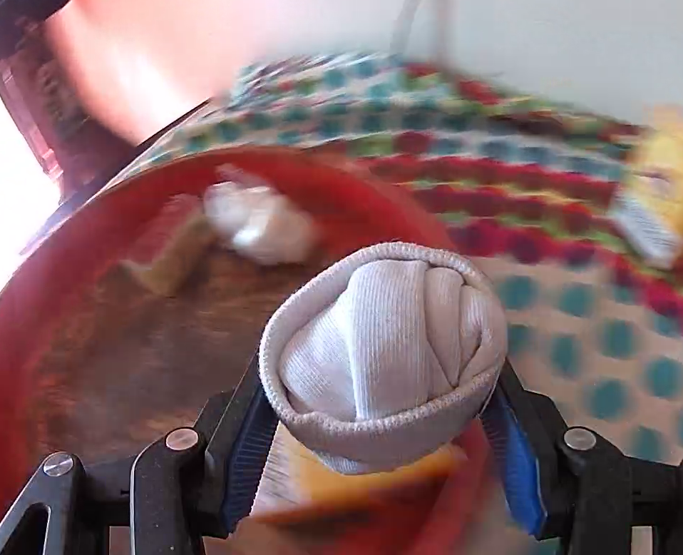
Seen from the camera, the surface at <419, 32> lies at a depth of 0.378 meters.
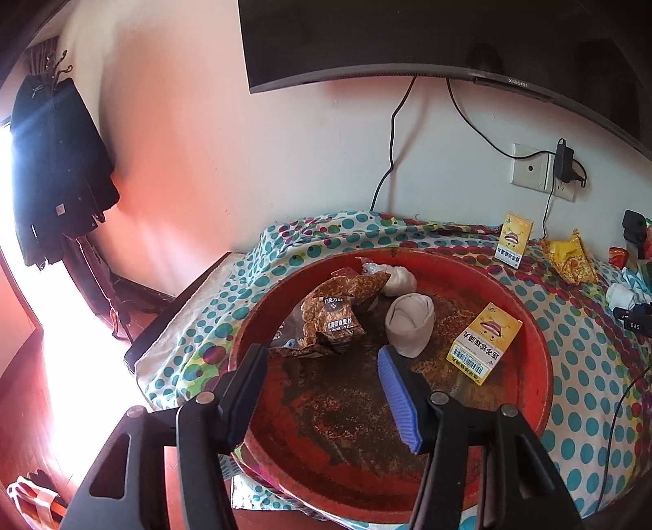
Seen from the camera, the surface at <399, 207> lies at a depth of 0.506 meters.
